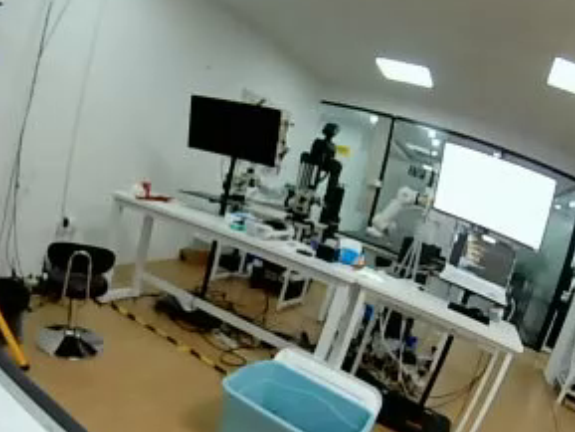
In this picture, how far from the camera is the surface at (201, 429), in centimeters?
159.3 cm
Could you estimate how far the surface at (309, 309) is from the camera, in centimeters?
371.1 cm
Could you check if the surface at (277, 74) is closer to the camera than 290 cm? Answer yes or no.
no
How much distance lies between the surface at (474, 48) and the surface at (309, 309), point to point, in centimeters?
287.1 cm
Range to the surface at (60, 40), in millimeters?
2395 mm
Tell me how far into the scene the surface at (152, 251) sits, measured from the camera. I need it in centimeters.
380.3 cm
